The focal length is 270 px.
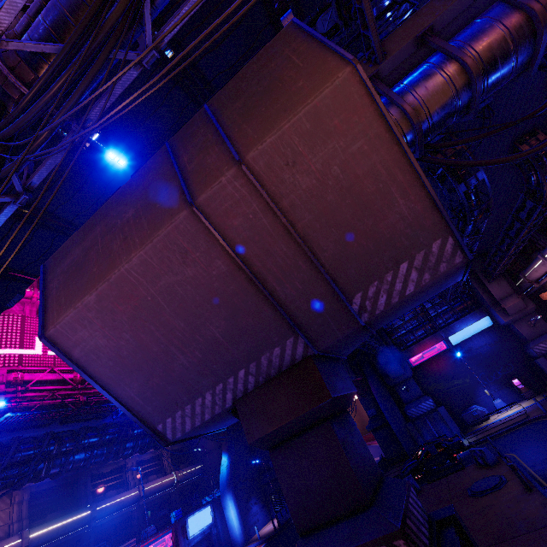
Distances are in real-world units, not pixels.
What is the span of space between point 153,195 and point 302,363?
592 cm

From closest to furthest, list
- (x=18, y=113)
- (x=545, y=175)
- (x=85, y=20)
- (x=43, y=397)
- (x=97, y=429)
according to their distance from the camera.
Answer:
(x=85, y=20) → (x=18, y=113) → (x=545, y=175) → (x=97, y=429) → (x=43, y=397)

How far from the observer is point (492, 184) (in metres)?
16.0

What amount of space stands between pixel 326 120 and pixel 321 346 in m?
5.30

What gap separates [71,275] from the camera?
7809mm

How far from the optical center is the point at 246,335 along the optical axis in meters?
7.23

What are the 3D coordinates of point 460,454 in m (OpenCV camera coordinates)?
(14.83, 14.35, 21.72)

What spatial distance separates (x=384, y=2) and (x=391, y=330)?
134 feet

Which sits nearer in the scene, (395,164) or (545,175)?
(395,164)

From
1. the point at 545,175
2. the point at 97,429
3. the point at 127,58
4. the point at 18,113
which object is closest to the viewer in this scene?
the point at 18,113

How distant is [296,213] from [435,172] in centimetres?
1002

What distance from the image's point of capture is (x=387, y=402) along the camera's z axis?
28562 mm

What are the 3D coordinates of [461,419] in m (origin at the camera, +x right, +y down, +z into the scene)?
(18.54, 14.34, 26.91)

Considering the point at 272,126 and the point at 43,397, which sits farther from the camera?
the point at 43,397

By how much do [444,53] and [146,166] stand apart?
8.07m

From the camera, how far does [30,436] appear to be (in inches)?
614

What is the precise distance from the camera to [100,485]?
27609 mm

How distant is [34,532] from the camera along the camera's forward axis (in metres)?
21.3

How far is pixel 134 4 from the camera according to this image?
4.57m

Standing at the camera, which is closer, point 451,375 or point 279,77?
point 279,77

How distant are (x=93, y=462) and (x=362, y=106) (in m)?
25.7

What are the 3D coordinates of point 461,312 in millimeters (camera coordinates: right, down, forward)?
(20771, 4306, 30281)

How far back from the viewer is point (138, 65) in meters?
6.39
